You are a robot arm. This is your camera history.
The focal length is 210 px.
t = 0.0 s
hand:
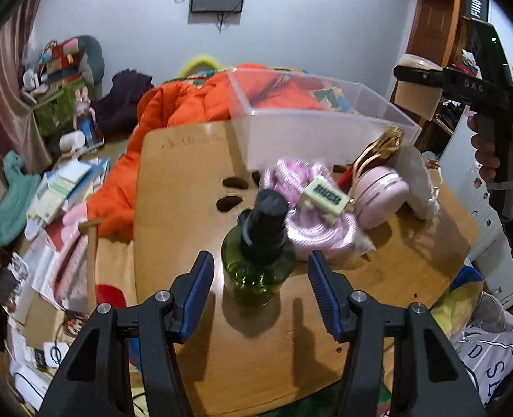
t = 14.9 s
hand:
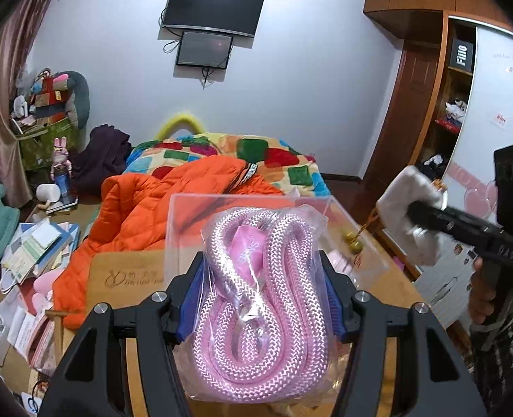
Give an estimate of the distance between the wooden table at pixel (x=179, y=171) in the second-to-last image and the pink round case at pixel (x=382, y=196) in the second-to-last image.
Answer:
It's about 19.7 cm.
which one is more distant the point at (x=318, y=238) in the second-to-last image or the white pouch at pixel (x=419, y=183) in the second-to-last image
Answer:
It would be the white pouch at pixel (x=419, y=183) in the second-to-last image.
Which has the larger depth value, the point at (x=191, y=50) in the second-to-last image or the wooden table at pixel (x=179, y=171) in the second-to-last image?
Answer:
That's the point at (x=191, y=50) in the second-to-last image.
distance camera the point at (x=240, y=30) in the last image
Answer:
It's 117.6 cm away.
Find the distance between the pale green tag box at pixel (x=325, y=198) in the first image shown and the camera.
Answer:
About 15.1 cm.
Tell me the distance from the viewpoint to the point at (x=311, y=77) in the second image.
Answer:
It's 160.4 cm away.
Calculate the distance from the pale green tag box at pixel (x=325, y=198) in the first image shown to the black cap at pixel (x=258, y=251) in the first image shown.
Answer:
Best guess: 8.3 cm.
